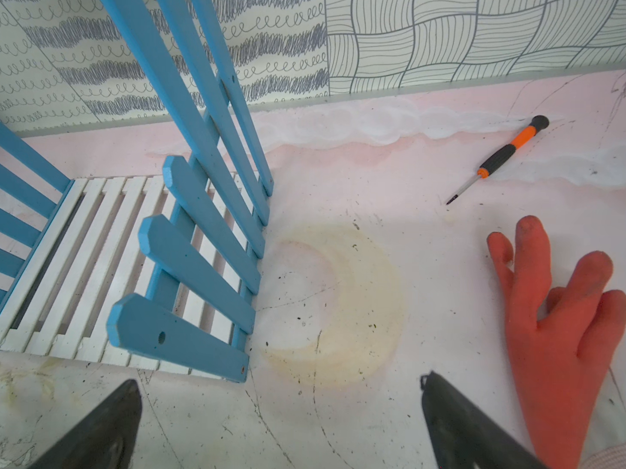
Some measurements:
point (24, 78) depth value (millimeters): 398
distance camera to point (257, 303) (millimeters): 281
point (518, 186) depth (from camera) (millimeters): 316
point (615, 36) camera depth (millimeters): 379
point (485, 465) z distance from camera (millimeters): 74
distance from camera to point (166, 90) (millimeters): 140
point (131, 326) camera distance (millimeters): 115
